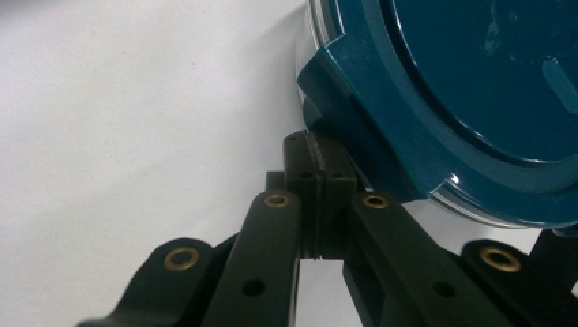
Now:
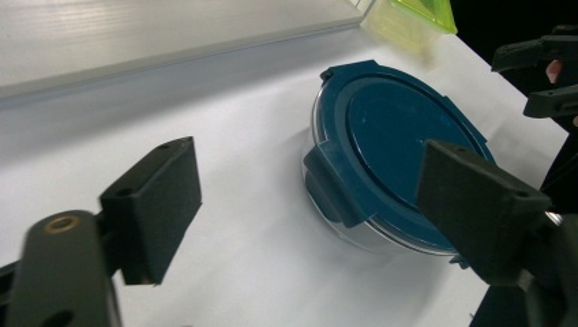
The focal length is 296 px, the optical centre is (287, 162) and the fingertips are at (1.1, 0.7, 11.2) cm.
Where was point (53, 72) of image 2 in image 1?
out of view
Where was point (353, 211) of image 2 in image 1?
[399, 178]
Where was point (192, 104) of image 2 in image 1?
out of view
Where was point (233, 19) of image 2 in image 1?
out of view
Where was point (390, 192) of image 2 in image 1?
[466, 134]
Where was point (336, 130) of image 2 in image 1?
[362, 9]
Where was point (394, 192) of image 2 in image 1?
[474, 134]
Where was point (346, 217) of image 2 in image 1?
[387, 187]
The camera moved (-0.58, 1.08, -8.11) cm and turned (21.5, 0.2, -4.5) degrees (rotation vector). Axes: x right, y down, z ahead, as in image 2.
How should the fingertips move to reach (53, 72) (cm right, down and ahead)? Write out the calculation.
Same point in image 1: out of view, so can't triangulate
Depth by eye ≈ 19.1 cm
Right of the camera ≈ -15.3 cm
Down from the camera ≈ -5.9 cm
From the fingertips = (right, down, depth) - fingertips = (-15.3, -5.9, 19.1) - (1.1, 0.7, 11.2) = (-16.4, -6.6, 7.9) cm
Is that point where the fingertips would close? no
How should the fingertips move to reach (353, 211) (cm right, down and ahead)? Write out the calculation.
Same point in image 1: (399, 178)
Lens distortion: small
Without the rotation = (399, 178) rotated by (-21.5, -0.2, 4.5) degrees = (403, 307)
Shift in y = 307 - 211 = 96 px
Pixels from centre = 307 - 162 = 145 px
Depth = (focal length * move down - pixels from centre * move ahead) / shift = (296 * 1.08 - 145 * (-8.11)) / 96 = (319.68 - (-1175.95)) / 96 = 1495.63 / 96 = 15.6 cm
Right of the camera = (x - centre x) * depth / focal length = (353 - 287) * 15.6 / 296 = 3.5 cm
Down from the camera = (y - centre y) * depth / focal length = (211 - 162) * 15.6 / 296 = 2.6 cm
From the fingertips = (right, down, depth) - fingertips = (3.5, 2.6, 15.6) - (1.1, 0.7, 11.2) = (2.4, 1.9, 4.4) cm
Is that point where the fingertips would close? no
